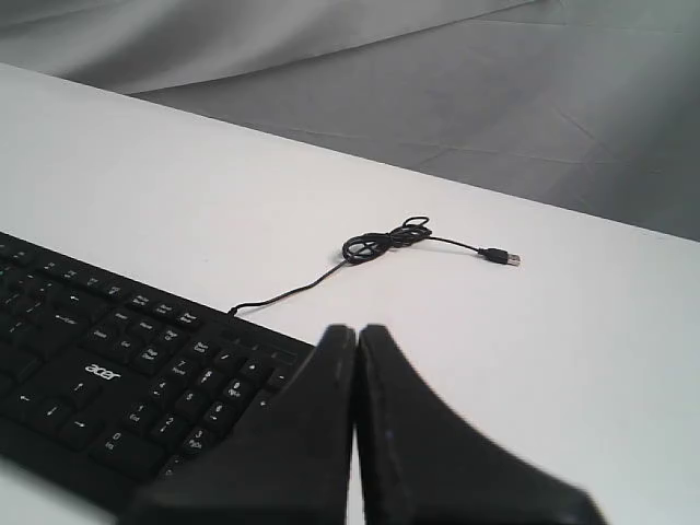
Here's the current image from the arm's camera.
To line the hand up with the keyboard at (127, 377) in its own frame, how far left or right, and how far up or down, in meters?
Move the gripper 0.129 m to the left and 0.113 m down.

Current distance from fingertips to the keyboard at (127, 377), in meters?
About 0.241 m from the keyboard at (127, 377).

